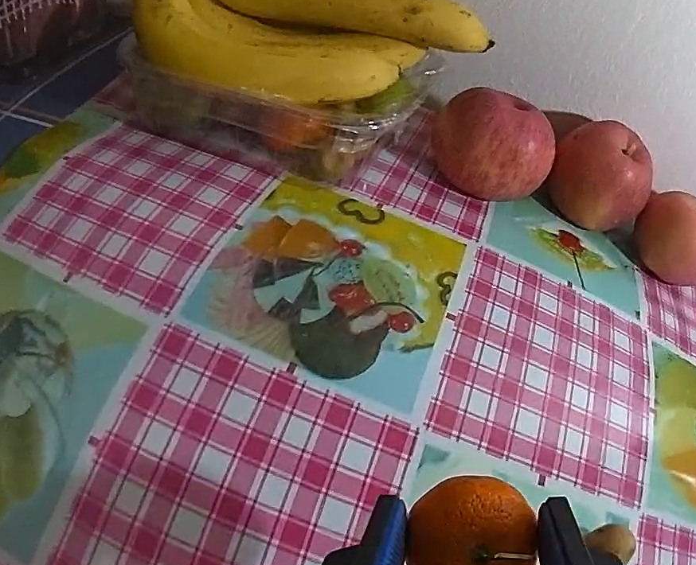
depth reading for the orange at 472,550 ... 10 cm
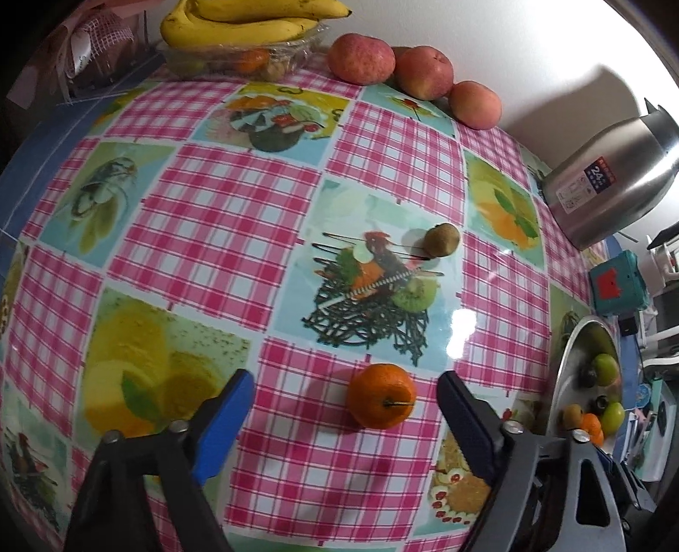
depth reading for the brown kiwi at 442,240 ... 18 cm
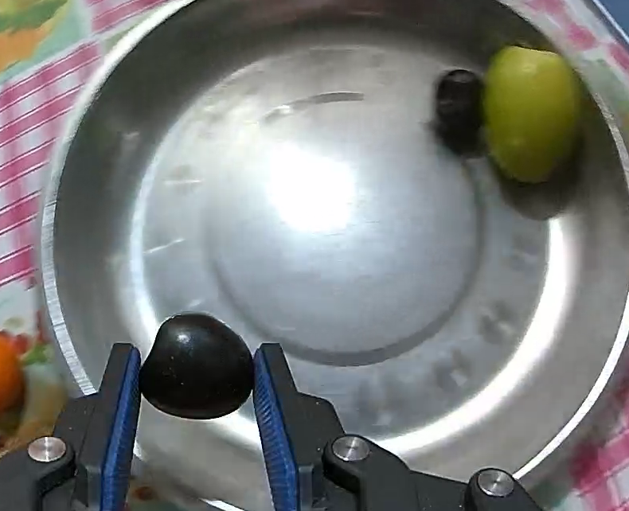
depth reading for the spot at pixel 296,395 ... 10 cm
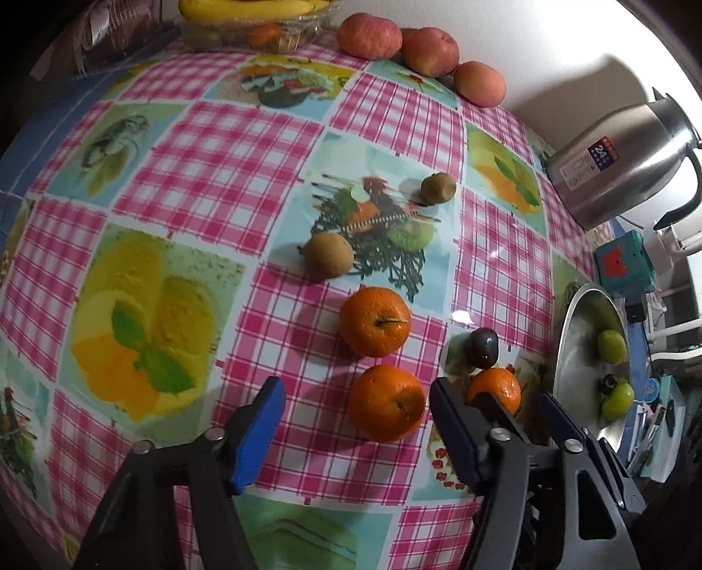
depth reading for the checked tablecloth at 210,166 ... 15 cm
